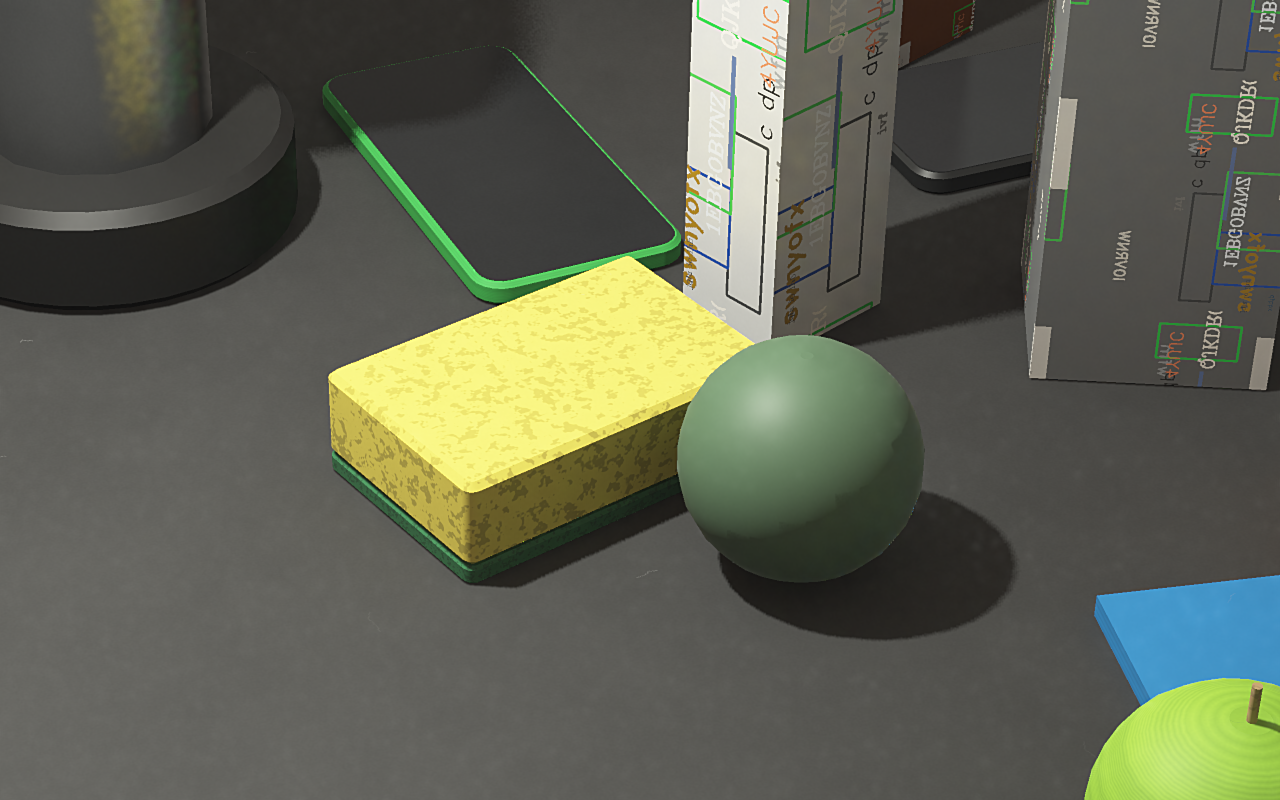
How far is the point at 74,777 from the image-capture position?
77.4 centimetres

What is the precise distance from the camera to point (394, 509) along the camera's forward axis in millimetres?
861

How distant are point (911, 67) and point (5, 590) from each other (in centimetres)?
40.6

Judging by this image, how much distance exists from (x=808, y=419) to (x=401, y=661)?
0.124 metres

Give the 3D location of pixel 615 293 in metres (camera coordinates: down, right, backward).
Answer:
(-0.031, -0.007, -0.903)

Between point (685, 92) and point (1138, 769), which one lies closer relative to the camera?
point (1138, 769)

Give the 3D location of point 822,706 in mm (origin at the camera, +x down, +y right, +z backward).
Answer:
(79, 47, -802)

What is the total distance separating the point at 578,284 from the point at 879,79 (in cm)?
10.7

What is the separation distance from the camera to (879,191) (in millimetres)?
936

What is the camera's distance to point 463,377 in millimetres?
865

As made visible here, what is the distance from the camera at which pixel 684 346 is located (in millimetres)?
880

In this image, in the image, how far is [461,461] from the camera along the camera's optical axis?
2.729ft

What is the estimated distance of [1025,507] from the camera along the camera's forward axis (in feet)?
2.874

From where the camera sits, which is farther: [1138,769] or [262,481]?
[262,481]

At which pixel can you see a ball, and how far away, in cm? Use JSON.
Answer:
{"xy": [800, 458], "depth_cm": 80.2}

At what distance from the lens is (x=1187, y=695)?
0.715 metres

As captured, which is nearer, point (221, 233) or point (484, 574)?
point (484, 574)

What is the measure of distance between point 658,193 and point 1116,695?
0.915 ft
